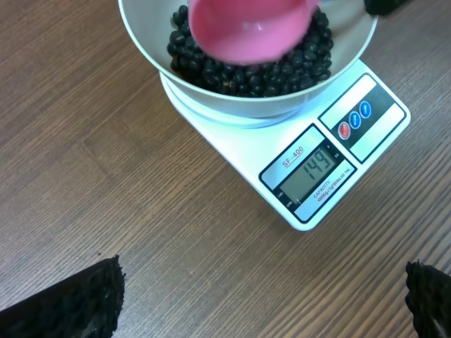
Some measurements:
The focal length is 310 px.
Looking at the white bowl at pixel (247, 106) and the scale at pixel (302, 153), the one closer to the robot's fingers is the white bowl.
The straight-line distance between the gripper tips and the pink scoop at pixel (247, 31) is 17.6 centimetres.
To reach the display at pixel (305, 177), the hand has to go right.
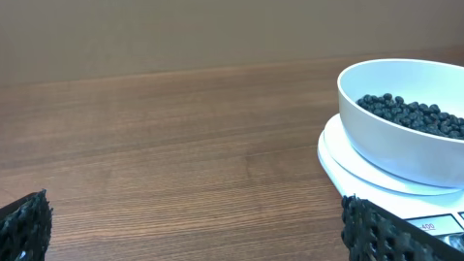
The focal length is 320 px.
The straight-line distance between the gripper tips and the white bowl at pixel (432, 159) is 23.6 centimetres.
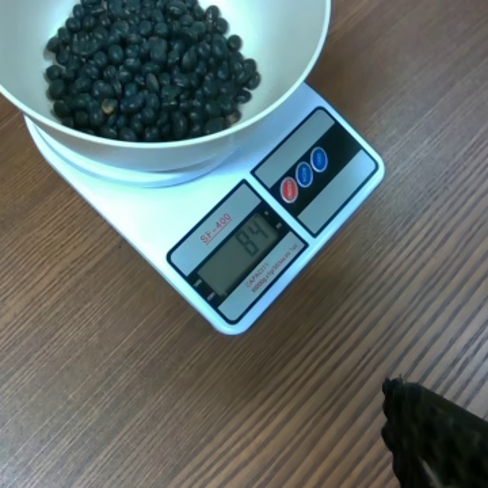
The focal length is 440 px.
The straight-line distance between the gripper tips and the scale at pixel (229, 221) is 17.2 centimetres.
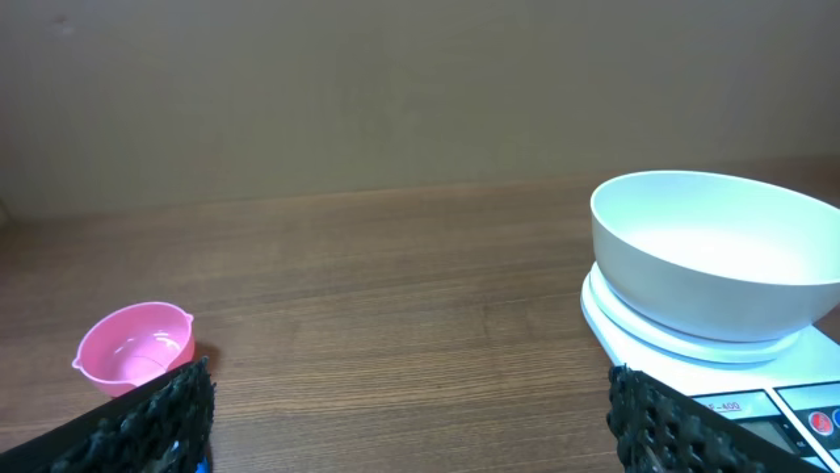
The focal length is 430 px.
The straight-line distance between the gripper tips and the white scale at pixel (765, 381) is 28.7 centimetres.
